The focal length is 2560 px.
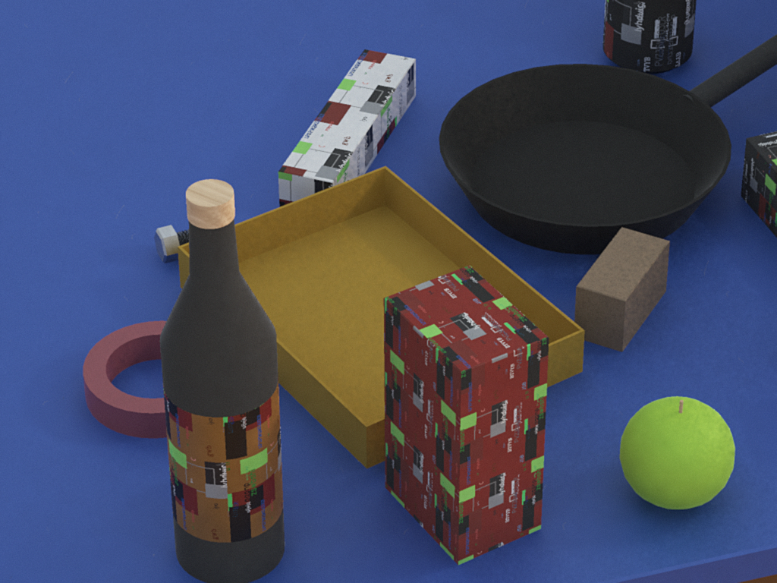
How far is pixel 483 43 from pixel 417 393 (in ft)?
2.143

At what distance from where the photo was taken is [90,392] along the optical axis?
1882mm

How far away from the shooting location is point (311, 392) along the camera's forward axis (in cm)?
188.1

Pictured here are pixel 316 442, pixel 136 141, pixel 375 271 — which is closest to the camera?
pixel 316 442

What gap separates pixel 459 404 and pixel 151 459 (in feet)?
0.936

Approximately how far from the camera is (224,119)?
221.2 centimetres

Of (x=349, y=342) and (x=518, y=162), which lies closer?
(x=349, y=342)

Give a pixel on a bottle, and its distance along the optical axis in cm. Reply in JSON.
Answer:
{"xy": [221, 407], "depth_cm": 165.5}

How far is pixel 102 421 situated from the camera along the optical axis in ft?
6.188

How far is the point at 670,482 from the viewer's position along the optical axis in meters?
1.766

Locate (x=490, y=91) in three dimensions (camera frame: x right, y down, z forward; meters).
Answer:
(0.087, -0.170, 2.173)

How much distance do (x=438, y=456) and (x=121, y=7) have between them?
2.569 ft

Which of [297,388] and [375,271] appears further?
[375,271]

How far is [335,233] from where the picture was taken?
207.2 centimetres

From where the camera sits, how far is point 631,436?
1784 mm

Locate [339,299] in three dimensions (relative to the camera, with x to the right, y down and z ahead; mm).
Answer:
(-38, 6, 2002)

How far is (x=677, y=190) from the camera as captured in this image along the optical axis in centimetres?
211.7

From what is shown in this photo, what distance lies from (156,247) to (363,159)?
0.648 feet
